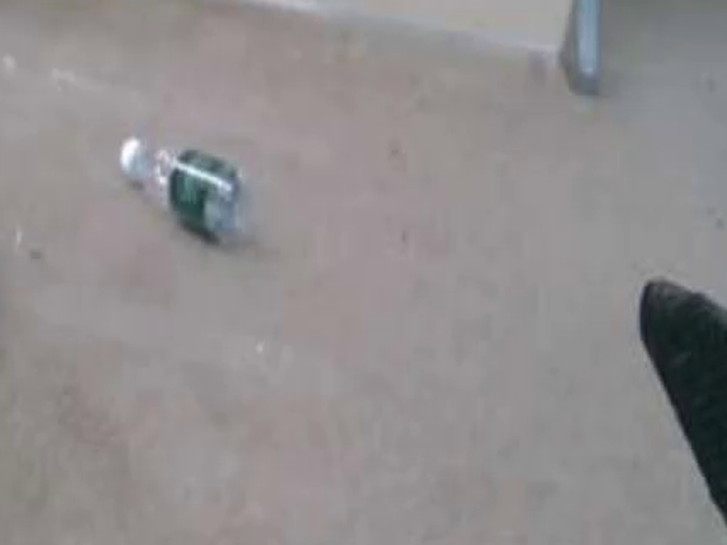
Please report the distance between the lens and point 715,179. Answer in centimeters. 118.1
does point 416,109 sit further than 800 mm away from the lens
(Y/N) Y
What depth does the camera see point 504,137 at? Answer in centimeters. 118.0
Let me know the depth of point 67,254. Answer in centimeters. 77.0
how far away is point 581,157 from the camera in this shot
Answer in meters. 1.167
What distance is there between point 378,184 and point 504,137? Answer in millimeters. 248
